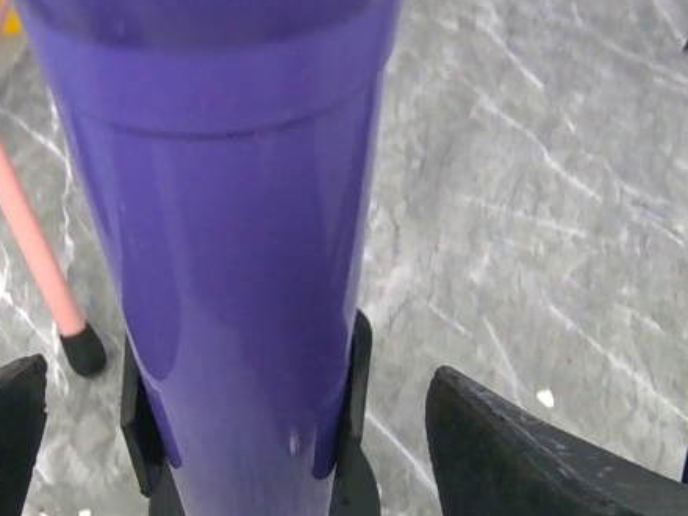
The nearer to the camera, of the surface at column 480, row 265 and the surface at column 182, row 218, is the surface at column 182, row 218.
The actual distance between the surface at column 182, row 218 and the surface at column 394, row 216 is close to 36.1 cm.
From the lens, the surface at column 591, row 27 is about 55.5 cm away.
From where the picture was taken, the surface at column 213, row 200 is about 7.2 cm away.
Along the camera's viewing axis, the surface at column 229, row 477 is 11.3 cm out.
